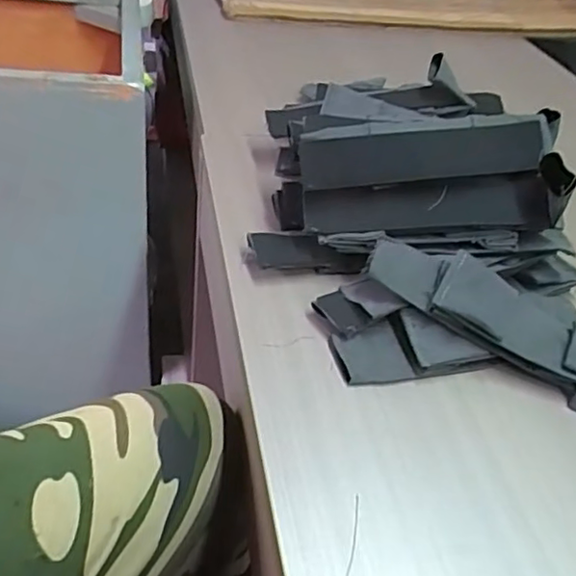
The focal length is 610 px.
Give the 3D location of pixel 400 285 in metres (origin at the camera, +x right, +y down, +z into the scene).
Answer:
(0.077, -0.002, 0.422)

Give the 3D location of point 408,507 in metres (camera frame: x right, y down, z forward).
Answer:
(0.068, 0.123, 0.343)

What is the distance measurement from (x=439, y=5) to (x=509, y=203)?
74.2 centimetres

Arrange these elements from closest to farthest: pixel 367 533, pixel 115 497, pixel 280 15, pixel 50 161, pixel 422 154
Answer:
pixel 367 533 → pixel 115 497 → pixel 422 154 → pixel 50 161 → pixel 280 15

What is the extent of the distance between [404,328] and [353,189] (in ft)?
0.377

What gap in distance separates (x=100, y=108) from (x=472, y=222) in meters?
0.484

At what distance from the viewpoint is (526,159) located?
1.510 feet

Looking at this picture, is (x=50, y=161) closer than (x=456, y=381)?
No

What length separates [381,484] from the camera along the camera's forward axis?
0.351 metres

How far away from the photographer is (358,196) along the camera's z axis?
0.468m

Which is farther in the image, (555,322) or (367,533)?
(555,322)

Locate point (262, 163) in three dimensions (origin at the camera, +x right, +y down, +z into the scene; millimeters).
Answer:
(-26, -126, 617)

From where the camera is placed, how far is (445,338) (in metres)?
0.418

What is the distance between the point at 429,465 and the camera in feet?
1.196

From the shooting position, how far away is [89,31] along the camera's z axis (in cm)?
102.1

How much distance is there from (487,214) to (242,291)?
0.635 feet

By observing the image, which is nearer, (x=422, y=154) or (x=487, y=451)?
(x=487, y=451)

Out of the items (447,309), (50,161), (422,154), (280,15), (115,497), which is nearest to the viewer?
(115,497)

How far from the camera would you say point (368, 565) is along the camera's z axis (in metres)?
0.315

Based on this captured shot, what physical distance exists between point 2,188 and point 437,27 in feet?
2.368

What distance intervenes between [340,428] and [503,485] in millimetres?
101

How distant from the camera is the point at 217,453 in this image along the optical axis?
1.359 feet

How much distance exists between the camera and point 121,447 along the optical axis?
0.383 meters
